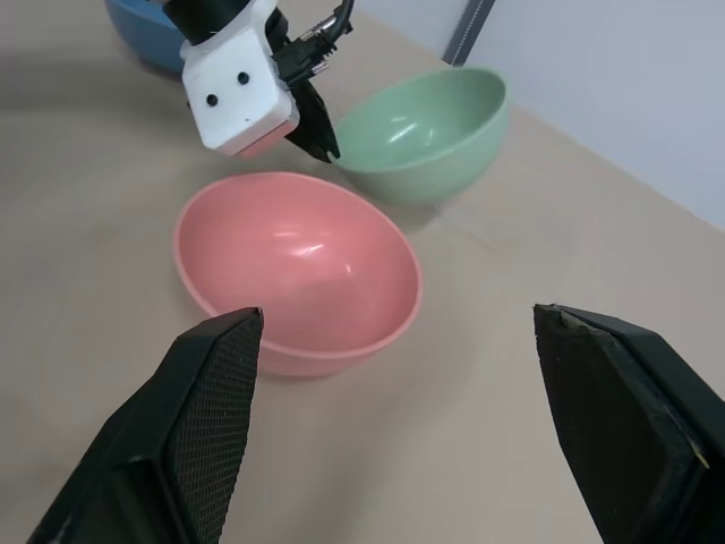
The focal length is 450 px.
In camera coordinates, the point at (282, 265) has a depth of two hundred ninety-one millimetres.
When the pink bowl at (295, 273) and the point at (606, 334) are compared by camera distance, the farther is the pink bowl at (295, 273).
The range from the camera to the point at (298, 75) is two hundred thirty millimetres.
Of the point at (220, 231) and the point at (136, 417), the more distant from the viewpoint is the point at (220, 231).
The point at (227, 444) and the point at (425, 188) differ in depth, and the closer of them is the point at (227, 444).
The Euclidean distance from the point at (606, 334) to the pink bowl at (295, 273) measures two hundred thirty-three millimetres.
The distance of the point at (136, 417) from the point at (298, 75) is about two hundred eight millimetres.
